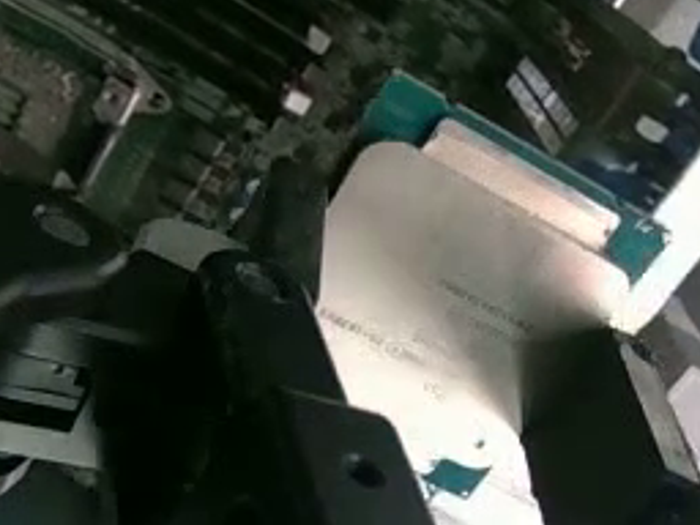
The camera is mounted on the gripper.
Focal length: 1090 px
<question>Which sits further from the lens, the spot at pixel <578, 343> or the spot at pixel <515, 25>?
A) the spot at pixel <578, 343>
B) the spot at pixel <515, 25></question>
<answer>B</answer>
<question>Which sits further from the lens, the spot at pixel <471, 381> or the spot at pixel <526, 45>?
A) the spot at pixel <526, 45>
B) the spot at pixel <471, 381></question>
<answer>A</answer>
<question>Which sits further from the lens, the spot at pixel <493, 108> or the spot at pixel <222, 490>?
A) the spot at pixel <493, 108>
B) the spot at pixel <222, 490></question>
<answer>A</answer>
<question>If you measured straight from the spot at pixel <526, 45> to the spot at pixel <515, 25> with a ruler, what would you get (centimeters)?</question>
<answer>1.0 cm</answer>
